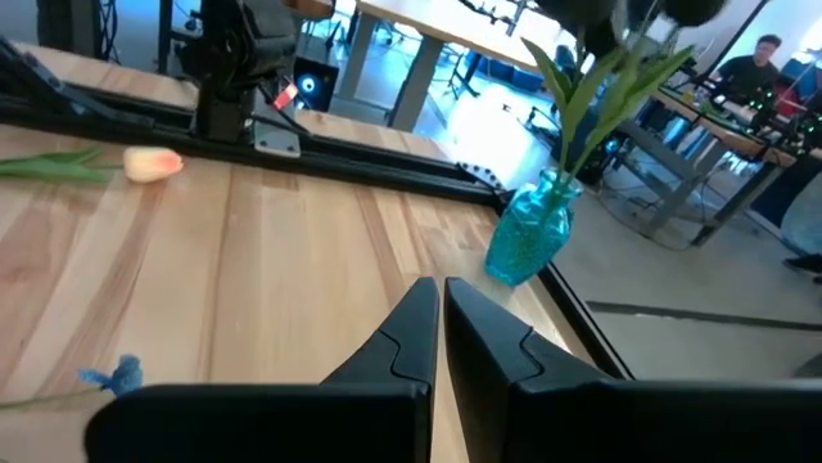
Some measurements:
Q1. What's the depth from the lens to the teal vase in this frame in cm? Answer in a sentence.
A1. Looking through the camera, the teal vase is about 42.0 centimeters away.

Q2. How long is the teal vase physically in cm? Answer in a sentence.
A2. The longest visible dimension of the teal vase is 12.2 centimeters.

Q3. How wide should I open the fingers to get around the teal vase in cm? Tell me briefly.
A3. The teal vase has a width of 6.7 centimeters.

